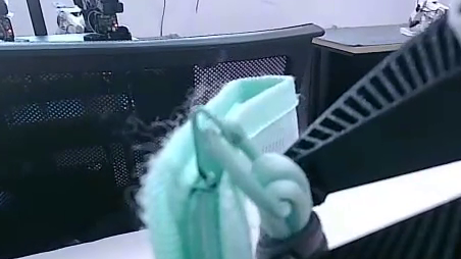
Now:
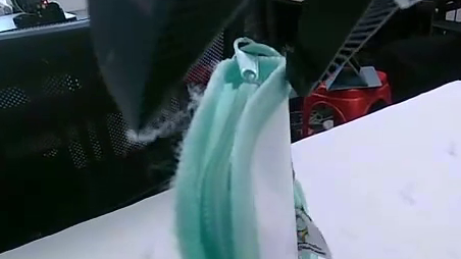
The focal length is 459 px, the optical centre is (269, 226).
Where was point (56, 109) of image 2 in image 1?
[108, 125]
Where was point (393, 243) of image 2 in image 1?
out of view
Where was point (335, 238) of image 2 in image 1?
out of view
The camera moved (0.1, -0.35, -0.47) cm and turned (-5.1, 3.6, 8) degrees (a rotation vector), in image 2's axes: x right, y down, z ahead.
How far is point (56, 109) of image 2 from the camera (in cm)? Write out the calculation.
Match in image 1: (108, 125)
Lens distortion: small
With the camera's turn undone = (108, 125) rotated by (5.1, -3.6, -8) degrees = (55, 105)
Parallax in y = 105 - 109 = -4 px, too small to triangulate
Estimated depth ≈ 52.0 cm
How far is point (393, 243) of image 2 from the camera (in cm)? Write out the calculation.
Match in image 1: out of view, so can't triangulate
Estimated depth ≈ 41.8 cm
